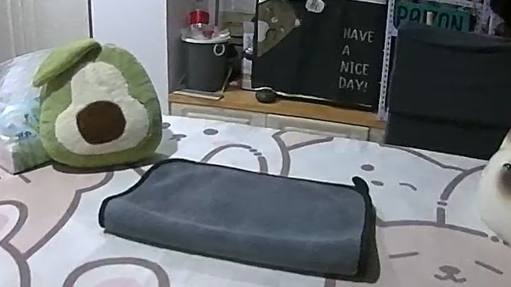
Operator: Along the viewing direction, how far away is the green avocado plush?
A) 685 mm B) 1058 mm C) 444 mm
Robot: A)
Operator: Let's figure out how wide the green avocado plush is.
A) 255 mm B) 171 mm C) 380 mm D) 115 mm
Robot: B)
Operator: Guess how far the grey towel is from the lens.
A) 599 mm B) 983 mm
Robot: A)
